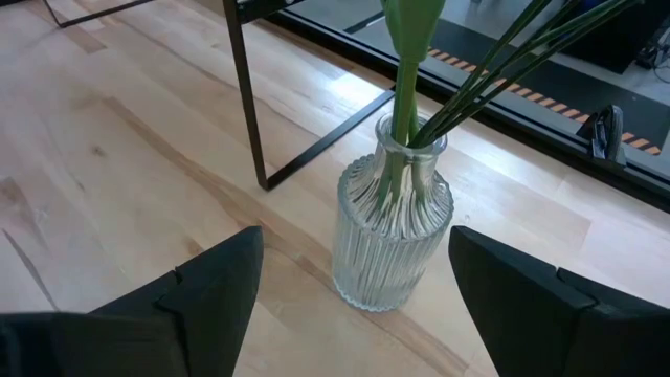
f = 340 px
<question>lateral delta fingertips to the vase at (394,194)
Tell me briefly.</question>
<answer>17 mm to the right, approximately.</answer>
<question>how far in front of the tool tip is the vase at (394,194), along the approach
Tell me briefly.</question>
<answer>Approximately 47 mm.</answer>
